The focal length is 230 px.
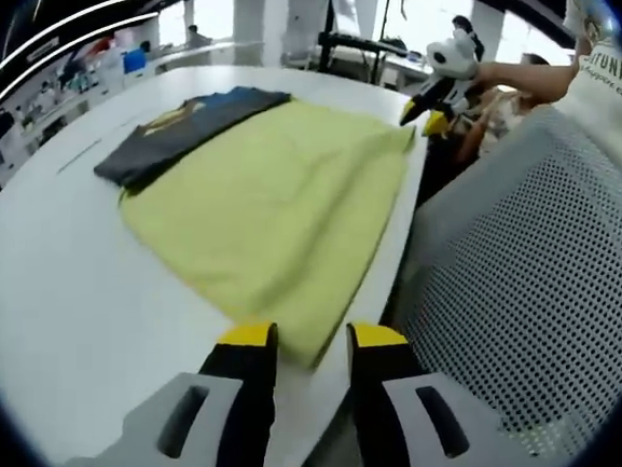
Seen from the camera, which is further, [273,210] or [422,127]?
[422,127]

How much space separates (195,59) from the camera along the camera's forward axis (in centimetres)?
200.2

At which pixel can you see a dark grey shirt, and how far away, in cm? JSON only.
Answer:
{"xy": [177, 135], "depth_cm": 26.4}

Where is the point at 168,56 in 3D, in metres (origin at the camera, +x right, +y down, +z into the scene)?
(-1.869, -2.297, 1.868)

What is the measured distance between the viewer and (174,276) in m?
0.150

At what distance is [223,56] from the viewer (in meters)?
2.153

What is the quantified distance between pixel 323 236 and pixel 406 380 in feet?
0.417

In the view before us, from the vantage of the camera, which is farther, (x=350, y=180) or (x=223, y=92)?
(x=223, y=92)

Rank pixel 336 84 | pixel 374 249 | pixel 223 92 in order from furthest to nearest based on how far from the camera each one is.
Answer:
pixel 336 84, pixel 223 92, pixel 374 249

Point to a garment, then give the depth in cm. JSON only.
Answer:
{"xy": [273, 205], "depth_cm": 19.8}

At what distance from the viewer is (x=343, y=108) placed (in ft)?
1.218

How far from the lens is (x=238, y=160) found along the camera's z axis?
9.49 inches

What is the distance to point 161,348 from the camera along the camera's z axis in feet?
0.374

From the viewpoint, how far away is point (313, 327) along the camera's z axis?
0.434ft

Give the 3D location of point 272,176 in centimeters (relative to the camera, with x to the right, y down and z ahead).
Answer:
(-3.9, -5.8, 22.5)

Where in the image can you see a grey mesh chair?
[538,253]

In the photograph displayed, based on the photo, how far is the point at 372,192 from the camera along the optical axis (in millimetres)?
217

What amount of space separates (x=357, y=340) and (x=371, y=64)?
2085 mm

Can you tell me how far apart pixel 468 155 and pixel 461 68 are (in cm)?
85.6

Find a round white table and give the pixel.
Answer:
(64, 297)

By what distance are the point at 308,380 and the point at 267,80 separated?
0.627 metres
